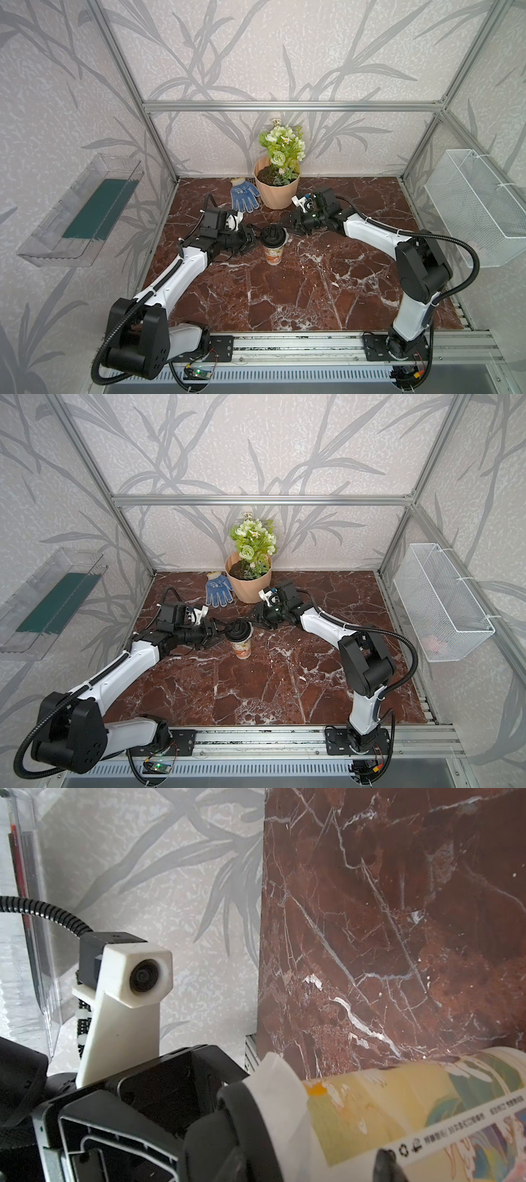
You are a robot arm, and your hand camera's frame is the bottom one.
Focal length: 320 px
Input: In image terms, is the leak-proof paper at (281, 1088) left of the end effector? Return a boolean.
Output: True
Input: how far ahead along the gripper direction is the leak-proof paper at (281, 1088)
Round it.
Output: 0.02 meters more.
